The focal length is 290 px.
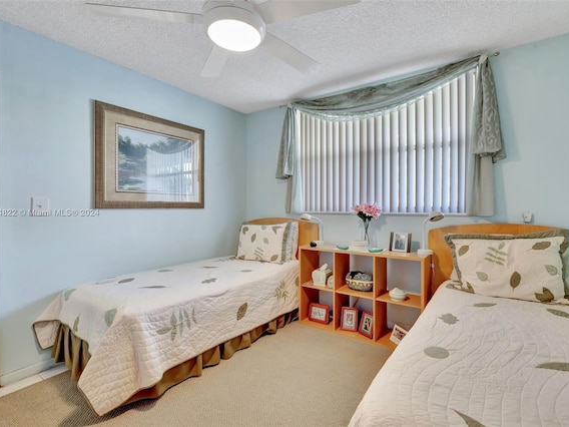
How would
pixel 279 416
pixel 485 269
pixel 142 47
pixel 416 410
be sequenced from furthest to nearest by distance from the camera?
pixel 142 47
pixel 485 269
pixel 279 416
pixel 416 410

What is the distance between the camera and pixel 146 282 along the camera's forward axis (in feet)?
7.25

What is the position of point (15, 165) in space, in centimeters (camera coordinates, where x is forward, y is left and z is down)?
(195, 179, -32)

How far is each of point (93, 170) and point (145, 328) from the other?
4.64 ft

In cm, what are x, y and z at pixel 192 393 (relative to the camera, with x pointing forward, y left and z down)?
(176, 56, 110)

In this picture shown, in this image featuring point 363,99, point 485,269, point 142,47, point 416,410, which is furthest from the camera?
point 363,99

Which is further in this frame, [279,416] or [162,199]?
[162,199]

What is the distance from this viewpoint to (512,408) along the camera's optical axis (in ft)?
2.47

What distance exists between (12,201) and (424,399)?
2.55m

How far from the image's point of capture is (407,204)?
2564 mm

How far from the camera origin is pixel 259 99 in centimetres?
319

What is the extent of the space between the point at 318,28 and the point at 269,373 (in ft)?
7.69

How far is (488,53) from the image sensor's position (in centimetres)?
218

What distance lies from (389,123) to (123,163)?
7.91 ft

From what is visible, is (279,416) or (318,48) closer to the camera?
(279,416)

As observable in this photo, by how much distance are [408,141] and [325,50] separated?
3.54ft

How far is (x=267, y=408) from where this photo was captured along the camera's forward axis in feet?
5.25

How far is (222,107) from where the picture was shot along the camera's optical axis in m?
3.41

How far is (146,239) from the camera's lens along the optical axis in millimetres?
2688

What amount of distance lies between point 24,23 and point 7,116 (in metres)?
0.63

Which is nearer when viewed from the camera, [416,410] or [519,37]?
[416,410]

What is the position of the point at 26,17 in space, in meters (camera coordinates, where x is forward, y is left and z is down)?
(1.87, 1.65, -1.25)

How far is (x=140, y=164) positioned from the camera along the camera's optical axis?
8.62 feet
